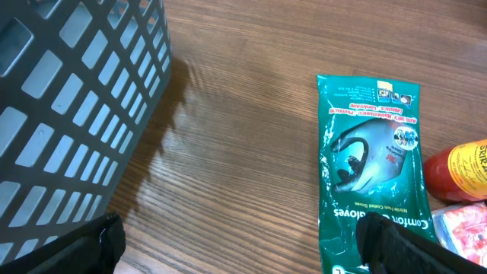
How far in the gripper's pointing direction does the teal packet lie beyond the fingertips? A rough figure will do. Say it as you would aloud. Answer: Seven inches.
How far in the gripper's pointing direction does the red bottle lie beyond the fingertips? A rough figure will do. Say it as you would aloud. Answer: Six inches.
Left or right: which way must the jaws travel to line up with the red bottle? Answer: Right.
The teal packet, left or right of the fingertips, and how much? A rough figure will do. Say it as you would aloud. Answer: Six inches right.
